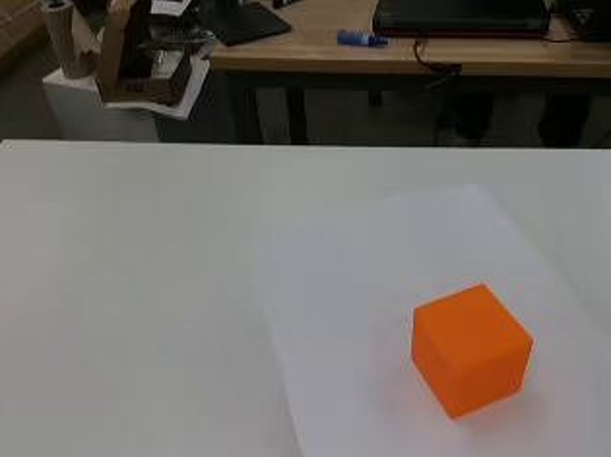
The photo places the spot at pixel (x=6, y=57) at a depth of two hundred ninety centimetres.
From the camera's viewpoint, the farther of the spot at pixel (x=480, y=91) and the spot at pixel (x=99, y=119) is the spot at pixel (x=99, y=119).
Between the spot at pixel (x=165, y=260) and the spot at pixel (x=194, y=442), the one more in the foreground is the spot at pixel (x=194, y=442).
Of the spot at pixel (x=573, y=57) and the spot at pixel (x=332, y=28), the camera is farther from the spot at pixel (x=332, y=28).
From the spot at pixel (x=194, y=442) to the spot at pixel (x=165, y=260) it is twenty-two centimetres.
